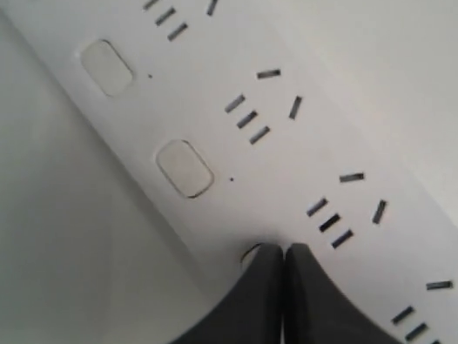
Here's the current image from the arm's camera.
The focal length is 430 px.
<question>tool tip to the strip at (348, 160), distance please
Answer in cm.</question>
<answer>4.5 cm</answer>
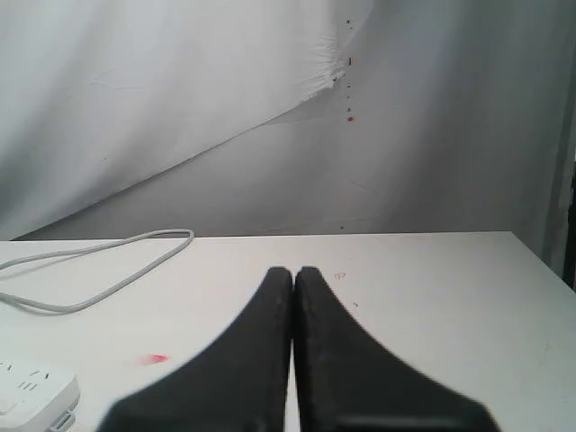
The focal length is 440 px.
<question>tool tip to the power strip at (31, 389), distance please
Answer in cm.</question>
<answer>35.7 cm</answer>
